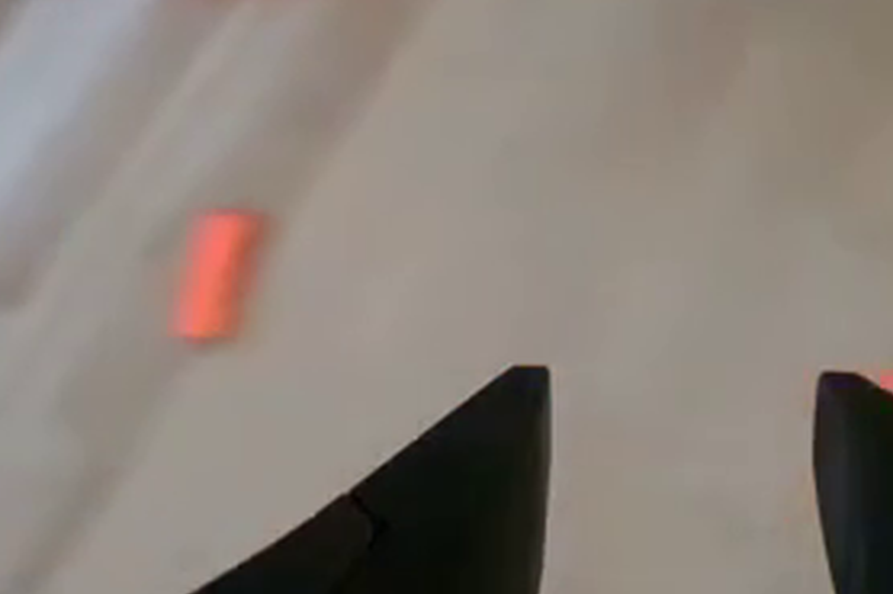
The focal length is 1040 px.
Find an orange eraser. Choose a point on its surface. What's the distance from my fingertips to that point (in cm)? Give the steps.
Where the fingertips would meet: at (678, 414), depth ≈ 11.0 cm
Orange eraser: at (226, 232), depth ≈ 42.2 cm
Ahead = object depth − fingertip depth = 42.2 − 11.0 = 31.2 cm
Right of the fingertips ≈ -15.4 cm
Down from the fingertips ≈ -1.9 cm
Straight-line distance = √(ahead² + right² + down²) = √(31.2² + (-15.4)² + (-1.9)²) = 34.8 cm
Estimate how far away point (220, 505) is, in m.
0.39
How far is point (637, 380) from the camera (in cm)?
36.9
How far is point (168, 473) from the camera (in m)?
0.40
